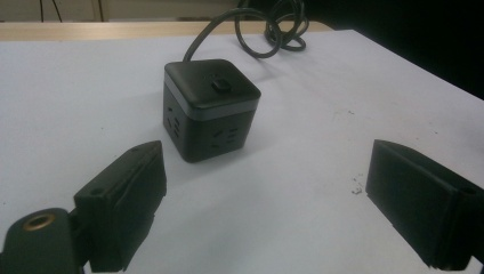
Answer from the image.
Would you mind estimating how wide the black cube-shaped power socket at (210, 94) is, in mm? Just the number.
74
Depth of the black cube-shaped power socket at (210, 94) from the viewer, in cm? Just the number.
17.1
